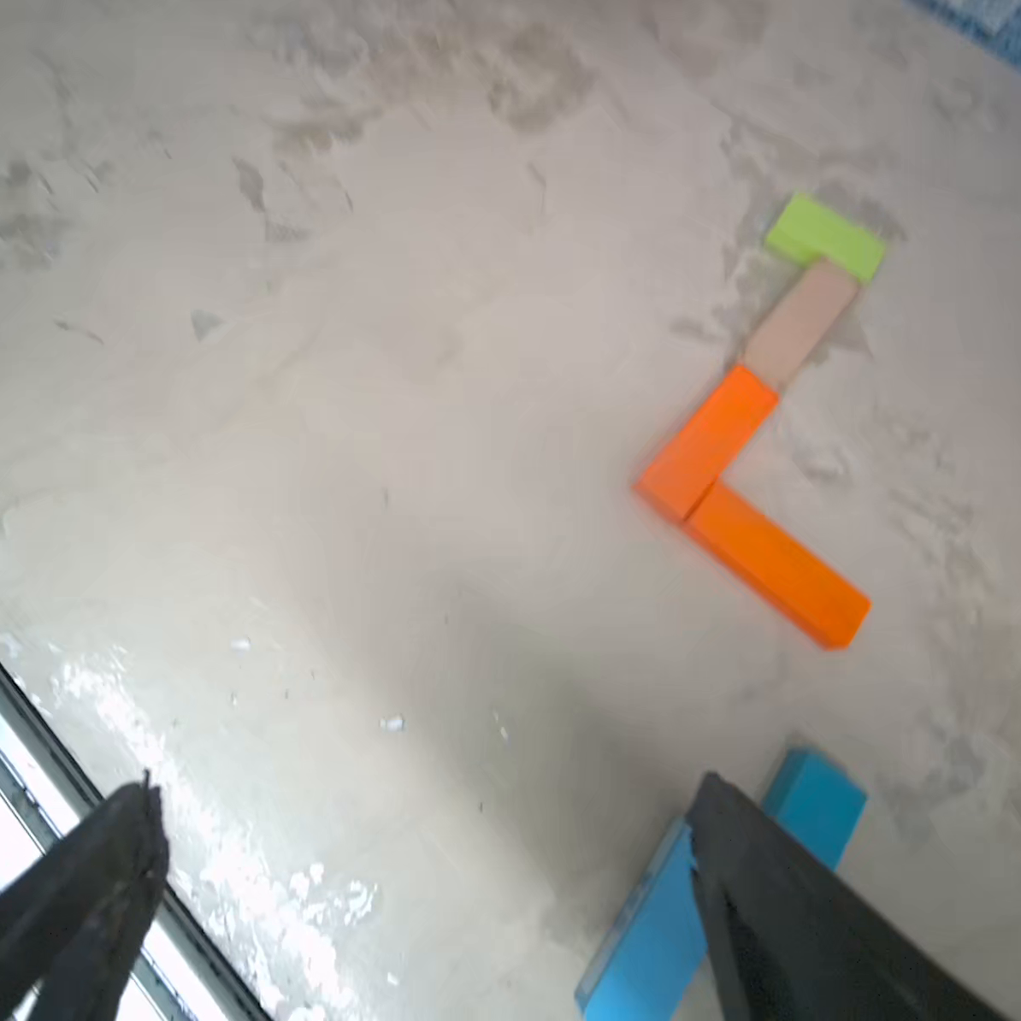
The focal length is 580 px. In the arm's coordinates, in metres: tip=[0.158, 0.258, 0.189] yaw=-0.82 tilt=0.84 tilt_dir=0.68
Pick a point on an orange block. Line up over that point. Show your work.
Orange block: at (821, 602)
Where the gripper would land: (399, 779)
Error right in the picture ≈ 0.203 m
Error up in the picture ≈ 0.076 m
Picture right, in the arm's axes = (cos(yaw), sin(yaw)) = (cos(-0.82), sin(-0.82)) = (0.682, -0.731)
Picture up, in the arm's axes = (-sin(yaw), cos(yaw)) = (0.731, 0.682)
Move = error right · picture right + error up · picture up = 0.203 · (0.682, -0.731) + 0.076 · (0.731, 0.682) = (0.194, -0.097) m
New position = tip + move = (0.158, 0.258) + (0.194, -0.097) = (0.352, 0.161) m
Length of the move = √(0.194² + (-0.097)²) = 0.217 m
Lined up before moving (within 0.02 m)? 0.217 ≥ 0.02, so no
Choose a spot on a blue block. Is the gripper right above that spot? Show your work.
Blue block: at (815, 801)
Where the gripper would land: (399, 779)
Error right in the picture ≈ 0.183 m
Error up in the picture ≈ -0.006 m
Picture right, in the arm's axes = (cos(yaw), sin(yaw)) = (cos(-0.82), sin(-0.82)) = (0.682, -0.731)
Picture up, in the arm's axes = (-sin(yaw), cos(yaw)) = (0.731, 0.682)
Move = error right · picture right + error up · picture up = 0.183 · (0.682, -0.731) + (-0.006) · (0.731, 0.682) = (0.120, -0.138) m
New position = tip + move = (0.158, 0.258) + (0.120, -0.138) = (0.278, 0.120) m
Length of the move = √(0.120² + (-0.138)²) = 0.183 m
Lined up (within 0.02 m)? 0.183 ≥ 0.02, so no
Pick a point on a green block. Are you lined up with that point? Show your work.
Green block: at (809, 235)
Where the gripper would land: (399, 779)
Error right in the picture ≈ 0.236 m
Error up in the picture ≈ 0.281 m
Picture right, in the arm's axes = (cos(yaw), sin(yaw)) = (cos(-0.82), sin(-0.82)) = (0.682, -0.731)
Picture up, in the arm's axes = (-sin(yaw), cos(yaw)) = (0.731, 0.682)
Move = error right · picture right + error up · picture up = 0.236 · (0.682, -0.731) + 0.281 · (0.731, 0.682) = (0.366, 0.019) m
New position = tip + move = (0.158, 0.258) + (0.366, 0.019) = (0.524, 0.277) m
Length of the move = √(0.366² + 0.019²) = 0.366 m
Lined up (within 0.02 m)? 0.366 ≥ 0.02, so no
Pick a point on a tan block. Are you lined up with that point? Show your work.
Tan block: at (821, 296)
Where the gripper would land: (399, 779)
Error right in the picture ≈ 0.236 m
Error up in the picture ≈ 0.241 m
Picture right, in the arm's axes = (cos(yaw), sin(yaw)) = (cos(-0.82), sin(-0.82)) = (0.682, -0.731)
Picture up, in the arm's axes = (-sin(yaw), cos(yaw)) = (0.731, 0.682)
Move = error right · picture right + error up · picture up = 0.236 · (0.682, -0.731) + 0.241 · (0.731, 0.682) = (0.337, -0.008) m
New position = tip + move = (0.158, 0.258) + (0.337, -0.008) = (0.495, 0.250) m
Length of the move = √(0.337² + (-0.008)²) = 0.337 m
Lined up (within 0.02 m)? 0.337 ≥ 0.02, so no
